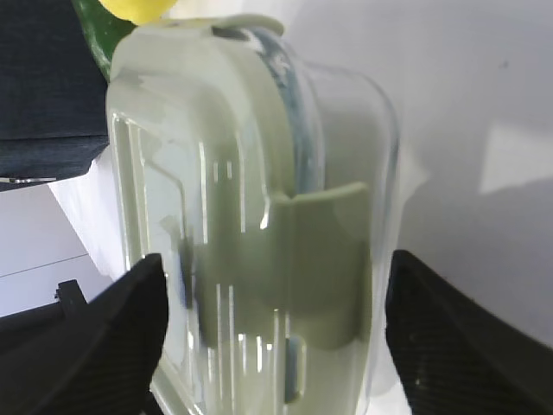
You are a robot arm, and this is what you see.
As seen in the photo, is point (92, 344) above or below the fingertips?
below
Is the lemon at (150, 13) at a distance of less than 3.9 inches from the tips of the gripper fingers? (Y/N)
N
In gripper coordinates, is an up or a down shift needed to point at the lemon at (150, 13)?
up
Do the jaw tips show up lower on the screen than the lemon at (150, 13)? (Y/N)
Y
